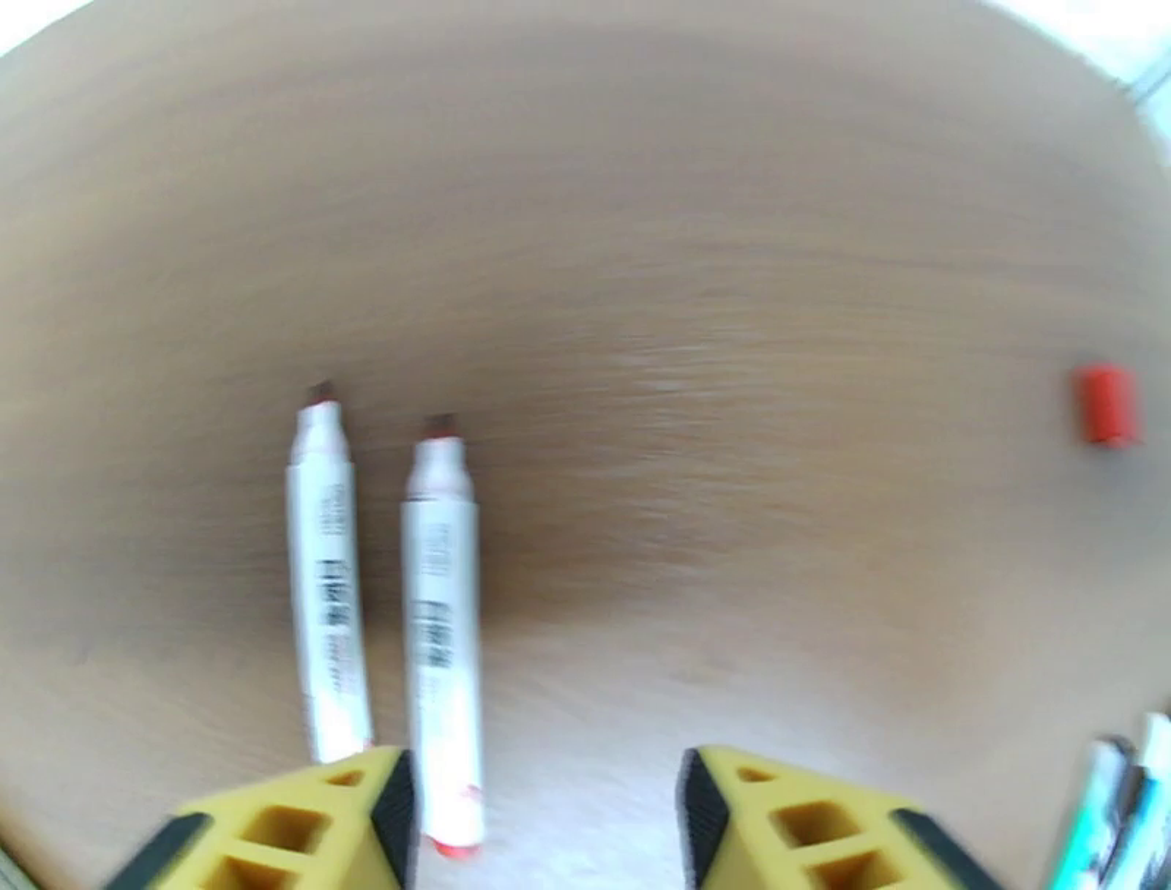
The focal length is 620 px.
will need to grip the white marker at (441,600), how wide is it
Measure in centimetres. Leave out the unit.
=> 1.9
